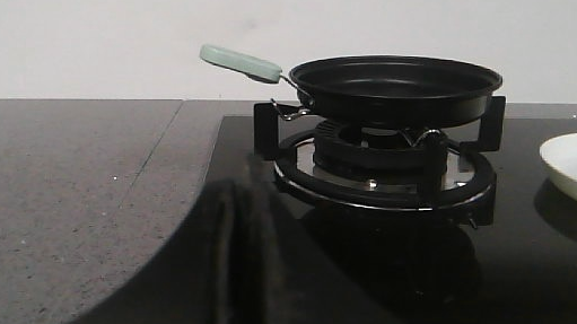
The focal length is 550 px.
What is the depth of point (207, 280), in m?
0.078
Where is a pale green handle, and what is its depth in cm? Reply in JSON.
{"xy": [263, 71], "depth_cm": 41.2}
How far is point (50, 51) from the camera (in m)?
0.747
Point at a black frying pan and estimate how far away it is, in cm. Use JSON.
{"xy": [442, 85], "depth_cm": 48.8}
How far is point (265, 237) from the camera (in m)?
0.095
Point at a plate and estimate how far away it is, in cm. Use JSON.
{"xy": [573, 156], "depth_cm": 47.1}
